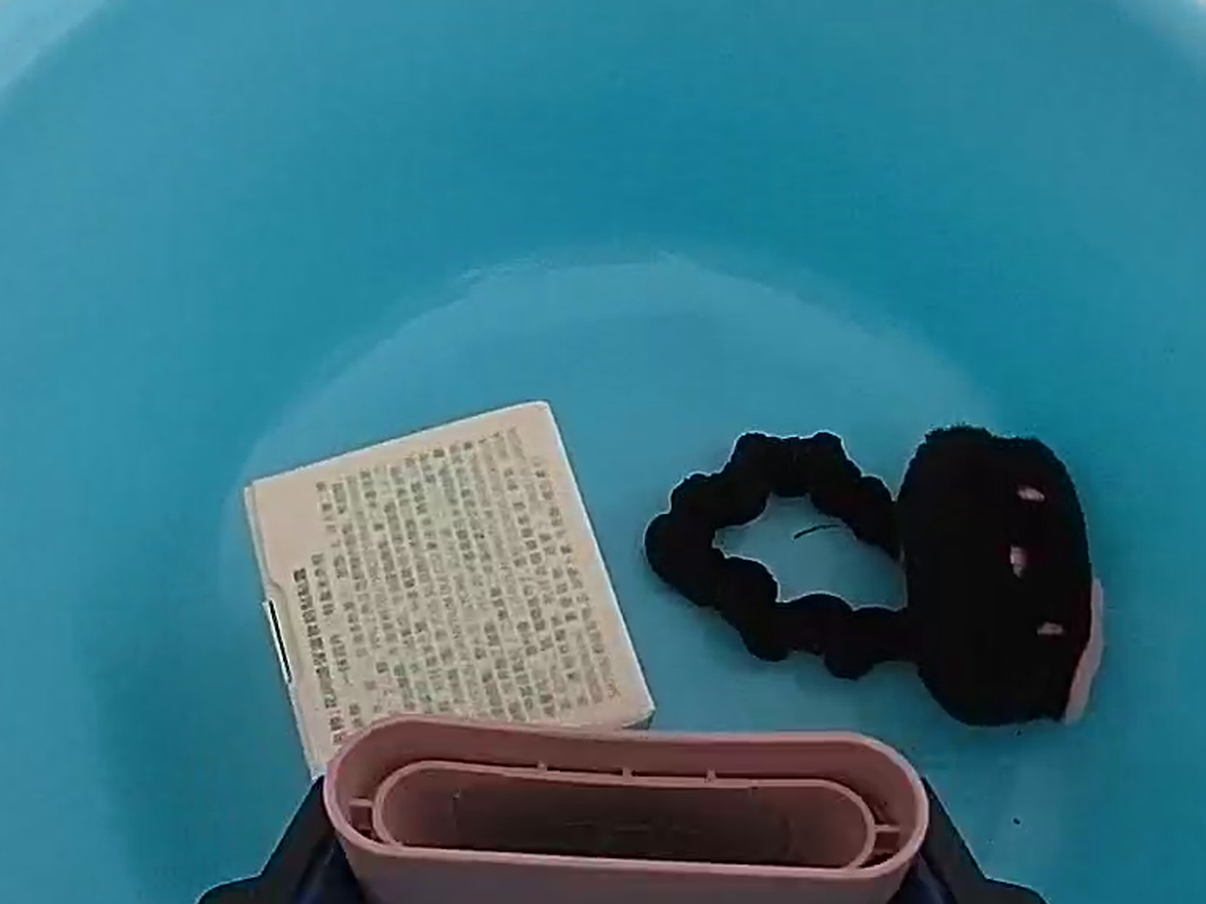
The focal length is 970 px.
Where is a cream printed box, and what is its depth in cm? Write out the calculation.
Position in the image: (452, 568)
Endpoints: (276, 648), (602, 557)
Size in the image = √((602 - 276)² + (648 - 557)²) = 338 px
True size ≈ 5.8 cm
Depth = focal length · true size / size in the image = 970 · 5.8 / 338 = 16.6 cm
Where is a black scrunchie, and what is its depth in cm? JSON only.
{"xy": [860, 568], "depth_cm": 22.8}
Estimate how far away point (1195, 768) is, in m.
0.182
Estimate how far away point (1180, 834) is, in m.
0.178
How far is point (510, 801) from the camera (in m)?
0.104
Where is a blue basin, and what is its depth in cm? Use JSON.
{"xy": [27, 238], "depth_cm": 14.2}
